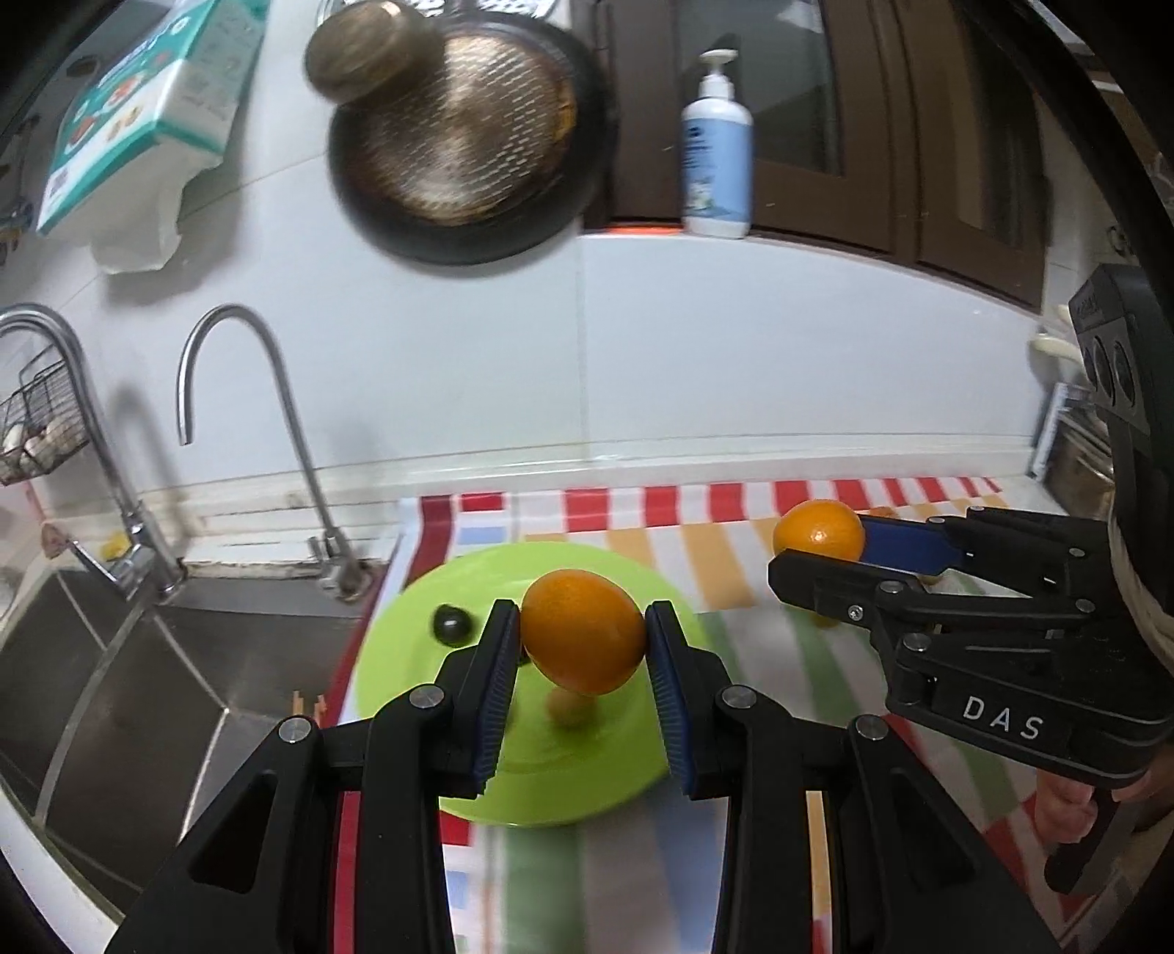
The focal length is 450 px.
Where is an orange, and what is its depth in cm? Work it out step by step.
Position in the image: (585, 637)
Endpoints: (525, 593), (635, 667)
Span in the image = √((635 - 525)² + (667 - 593)²) = 133 px
Real span ≈ 3.5 cm
Distance from the camera = focal length · real span / span in the image = 450 · 3.5 / 133 = 11.8 cm
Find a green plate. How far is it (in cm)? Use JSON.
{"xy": [556, 776], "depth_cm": 20.2}
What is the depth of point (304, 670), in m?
0.290
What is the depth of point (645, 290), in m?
0.342
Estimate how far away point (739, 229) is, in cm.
32.7
